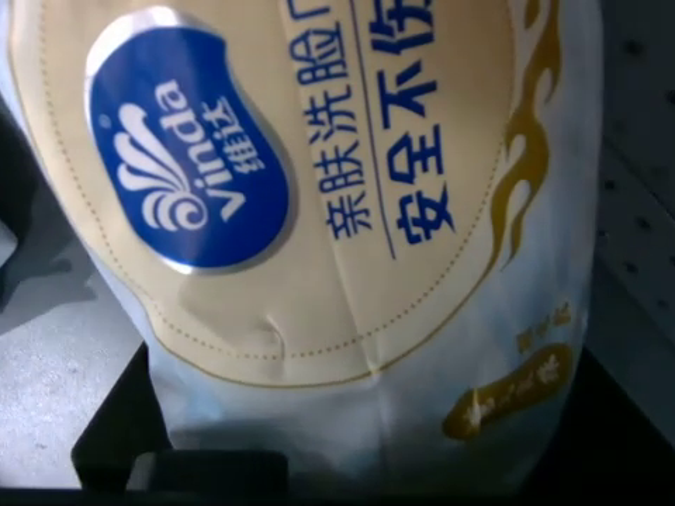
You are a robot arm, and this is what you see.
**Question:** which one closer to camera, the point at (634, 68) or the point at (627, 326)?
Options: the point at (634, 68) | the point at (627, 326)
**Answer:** the point at (634, 68)

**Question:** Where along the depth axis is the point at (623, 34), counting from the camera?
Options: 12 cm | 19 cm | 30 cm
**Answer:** 19 cm

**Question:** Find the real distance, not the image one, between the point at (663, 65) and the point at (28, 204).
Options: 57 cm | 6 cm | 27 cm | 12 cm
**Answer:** 27 cm

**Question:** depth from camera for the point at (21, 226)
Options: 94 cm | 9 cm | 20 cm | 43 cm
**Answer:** 20 cm

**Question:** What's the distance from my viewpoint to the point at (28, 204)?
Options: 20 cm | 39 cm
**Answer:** 20 cm

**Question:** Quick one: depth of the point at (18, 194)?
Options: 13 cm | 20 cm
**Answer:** 20 cm

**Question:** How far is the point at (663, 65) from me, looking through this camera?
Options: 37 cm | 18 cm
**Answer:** 18 cm

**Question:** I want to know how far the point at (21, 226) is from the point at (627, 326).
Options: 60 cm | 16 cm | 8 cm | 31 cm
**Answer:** 31 cm

